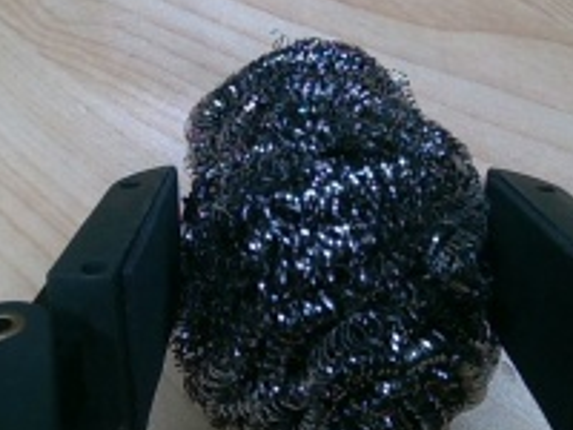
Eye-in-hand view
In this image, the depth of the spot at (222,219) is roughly 82mm.
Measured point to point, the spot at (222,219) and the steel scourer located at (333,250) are 16mm apart.
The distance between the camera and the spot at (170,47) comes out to 150mm.
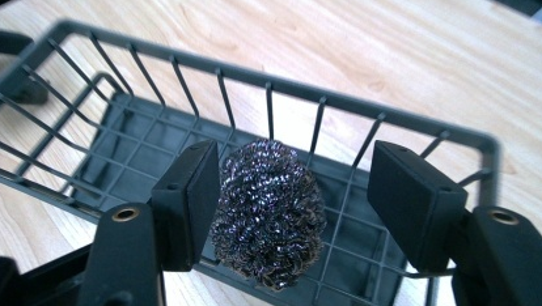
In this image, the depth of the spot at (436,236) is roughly 72mm.
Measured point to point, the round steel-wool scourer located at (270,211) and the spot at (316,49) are 214mm apart.
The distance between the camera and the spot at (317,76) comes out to 264mm.
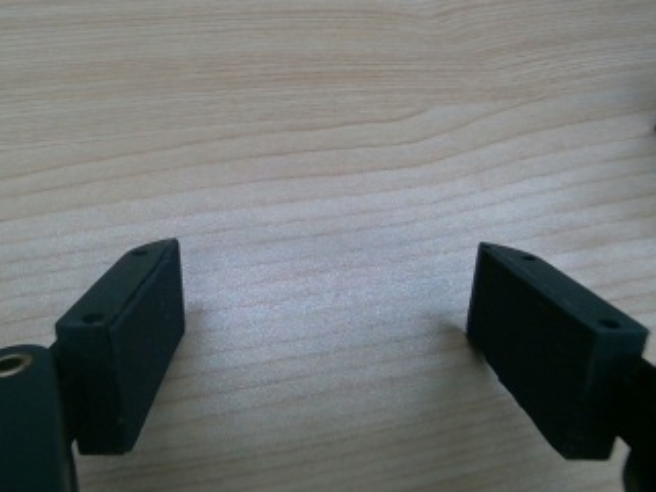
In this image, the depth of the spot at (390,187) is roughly 134mm.
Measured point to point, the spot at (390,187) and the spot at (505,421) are 68mm apart.
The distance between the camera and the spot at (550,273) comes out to 83mm.
